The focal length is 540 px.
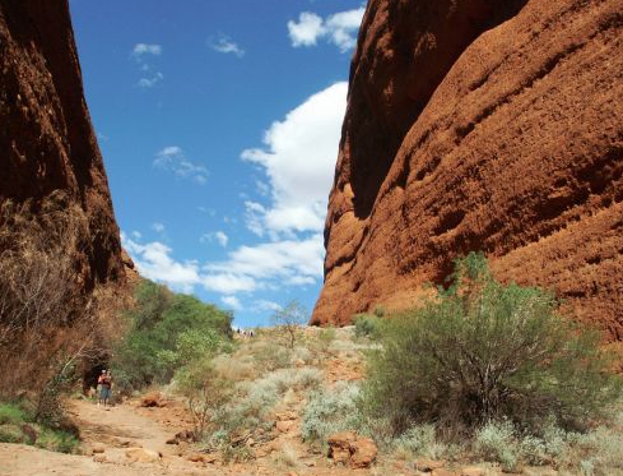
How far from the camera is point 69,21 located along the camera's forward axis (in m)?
20.6

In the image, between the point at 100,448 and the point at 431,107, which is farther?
the point at 431,107

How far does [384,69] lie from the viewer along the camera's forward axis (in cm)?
3234

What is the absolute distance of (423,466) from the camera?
6.84m

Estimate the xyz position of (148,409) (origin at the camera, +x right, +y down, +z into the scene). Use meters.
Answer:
(-4.70, 4.91, 15.41)

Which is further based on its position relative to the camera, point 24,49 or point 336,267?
point 336,267

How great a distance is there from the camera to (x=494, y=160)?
19.2 m

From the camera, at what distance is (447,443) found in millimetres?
7791

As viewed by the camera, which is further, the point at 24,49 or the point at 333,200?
the point at 333,200

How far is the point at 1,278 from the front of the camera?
9613mm

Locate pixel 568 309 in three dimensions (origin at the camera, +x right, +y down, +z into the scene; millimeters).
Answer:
(6524, 1803, 13932)

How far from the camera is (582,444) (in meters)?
7.09

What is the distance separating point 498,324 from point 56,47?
17521 millimetres

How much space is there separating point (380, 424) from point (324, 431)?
1066 mm

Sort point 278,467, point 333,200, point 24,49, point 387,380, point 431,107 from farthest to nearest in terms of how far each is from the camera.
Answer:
point 333,200
point 431,107
point 24,49
point 387,380
point 278,467

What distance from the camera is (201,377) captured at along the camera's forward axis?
1208 cm

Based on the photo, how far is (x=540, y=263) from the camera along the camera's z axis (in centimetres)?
1601

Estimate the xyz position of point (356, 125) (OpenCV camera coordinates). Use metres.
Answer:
(3.26, -8.23, 39.23)

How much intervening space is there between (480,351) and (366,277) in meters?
21.9

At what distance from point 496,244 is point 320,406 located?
10.8 meters

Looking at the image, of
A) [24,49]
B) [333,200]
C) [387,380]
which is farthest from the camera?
[333,200]

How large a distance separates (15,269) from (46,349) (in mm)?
1650

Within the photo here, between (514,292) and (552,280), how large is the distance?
23.0ft
